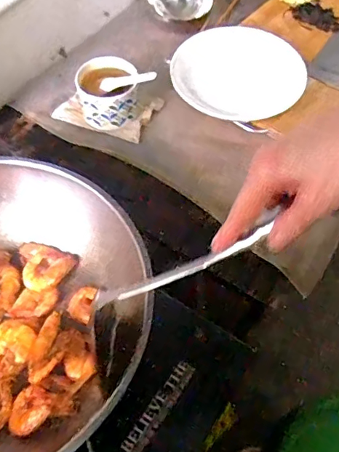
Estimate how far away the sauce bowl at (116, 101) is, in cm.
71.1
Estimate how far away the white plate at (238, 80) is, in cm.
75.1
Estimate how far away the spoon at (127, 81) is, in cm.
68.7
